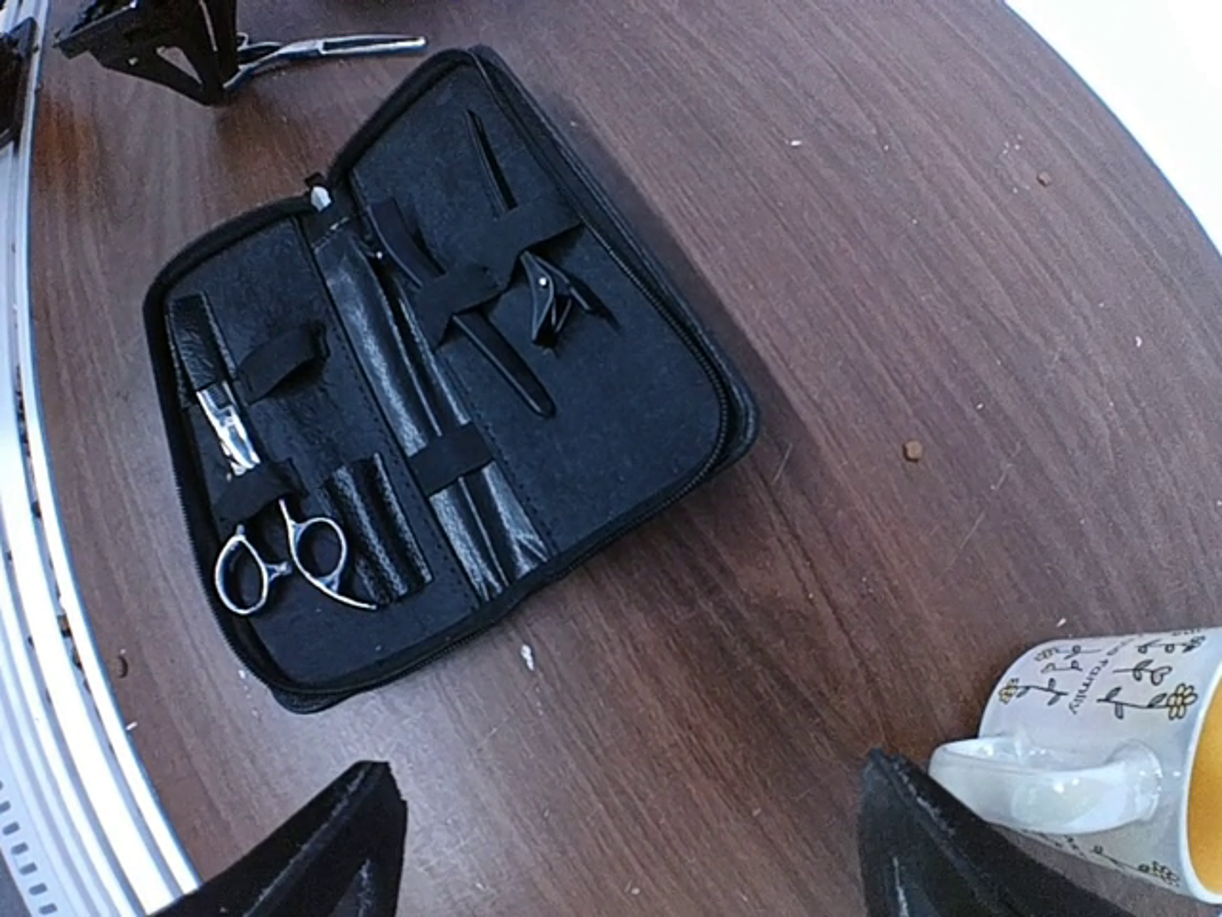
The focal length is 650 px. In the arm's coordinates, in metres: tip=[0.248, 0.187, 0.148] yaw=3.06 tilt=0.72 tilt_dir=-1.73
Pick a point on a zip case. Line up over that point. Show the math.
Zip case: pixel (650, 411)
Spot straight below the gripper: (604, 717)
Error right in the image ≈ 0.015 m
Error up in the image ≈ 0.103 m
Image right, in the arm's axes = (cos(yaw), sin(yaw)) = (cos(3.06), sin(3.06)) = (-0.997, 0.082)
Image up, in the arm's axes = (-sin(yaw), cos(yaw)) = (-0.082, -0.997)
Move = error right × image right + error up × image up = 0.015 × (-0.997, 0.082) + 0.103 × (-0.082, -0.997) = (-0.023, -0.101) m
New position = tip + move = (0.248, 0.187) + (-0.023, -0.101) = (0.225, 0.086) m
Length of the move = √((-0.023)² + (-0.101)²) = 0.104 m
Lined up to begin with (within 0.02 m)? 0.104 ≥ 0.02, so no
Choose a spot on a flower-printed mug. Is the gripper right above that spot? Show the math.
Flower-printed mug: pixel (1098, 765)
Spot straight below the gripper: (604, 717)
Error right in the image ≈ 0.137 m
Error up in the image ≈ -0.021 m
Image right, in the arm's axes = (cos(yaw), sin(yaw)) = (cos(3.06), sin(3.06)) = (-0.997, 0.082)
Image up, in the arm's axes = (-sin(yaw), cos(yaw)) = (-0.082, -0.997)
Move = error right × image right + error up × image up = 0.137 × (-0.997, 0.082) + (-0.021) × (-0.082, -0.997) = (-0.135, 0.032) m
New position = tip + move = (0.248, 0.187) + (-0.135, 0.032) = (0.113, 0.219) m
Length of the move = √((-0.135)² + 0.032²) = 0.139 m
Lined up (within 0.02 m)? 0.139 ≥ 0.02, so no
